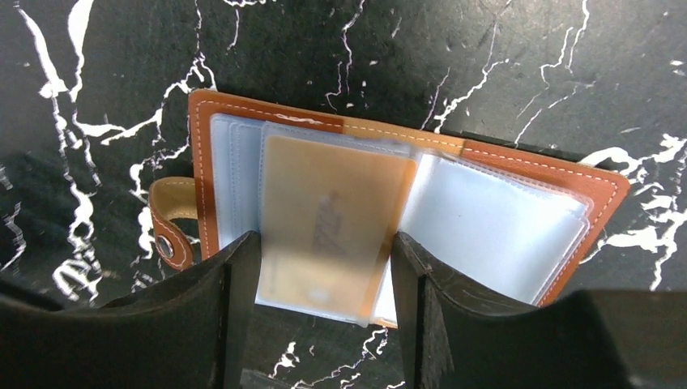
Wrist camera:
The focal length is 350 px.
how far left or right do the fingers have to go to be in line with the tan credit card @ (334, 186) 0.5 cm right
How far back from the lens is the tan credit card? about 12.9 cm
